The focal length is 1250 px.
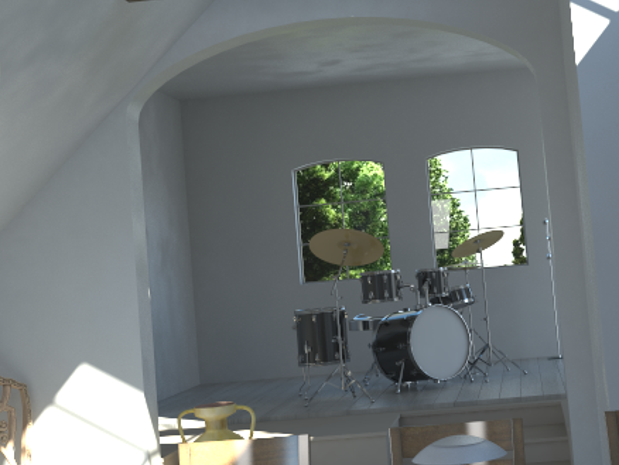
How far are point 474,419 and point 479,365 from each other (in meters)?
3.13

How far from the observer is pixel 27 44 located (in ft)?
20.6

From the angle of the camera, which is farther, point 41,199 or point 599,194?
point 41,199

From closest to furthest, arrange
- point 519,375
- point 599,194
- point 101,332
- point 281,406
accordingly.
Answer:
point 599,194
point 101,332
point 281,406
point 519,375

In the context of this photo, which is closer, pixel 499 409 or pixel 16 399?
pixel 16 399

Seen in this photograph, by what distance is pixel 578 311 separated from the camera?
24.5ft

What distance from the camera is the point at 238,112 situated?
13.1 metres

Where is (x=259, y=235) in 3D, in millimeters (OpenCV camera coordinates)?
(-511, 25, 13052)

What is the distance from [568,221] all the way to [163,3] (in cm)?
272

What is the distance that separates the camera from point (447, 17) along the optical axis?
7613mm

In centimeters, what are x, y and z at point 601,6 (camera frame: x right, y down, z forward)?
(148, -115, 621)

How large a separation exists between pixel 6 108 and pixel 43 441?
2345mm

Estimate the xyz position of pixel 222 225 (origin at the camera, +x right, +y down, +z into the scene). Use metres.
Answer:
(-0.89, -0.08, 13.12)

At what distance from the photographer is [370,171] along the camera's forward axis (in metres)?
13.0

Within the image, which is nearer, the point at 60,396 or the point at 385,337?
the point at 60,396

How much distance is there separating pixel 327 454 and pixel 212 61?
400 centimetres

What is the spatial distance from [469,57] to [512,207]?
1.82 m

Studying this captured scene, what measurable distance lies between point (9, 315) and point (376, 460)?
2528mm

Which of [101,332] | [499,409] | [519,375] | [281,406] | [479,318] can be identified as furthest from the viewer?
[479,318]

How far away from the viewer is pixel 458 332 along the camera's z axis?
1056 cm

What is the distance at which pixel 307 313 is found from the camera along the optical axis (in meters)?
10.6

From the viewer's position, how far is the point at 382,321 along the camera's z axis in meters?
10.8

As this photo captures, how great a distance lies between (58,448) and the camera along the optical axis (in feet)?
26.2
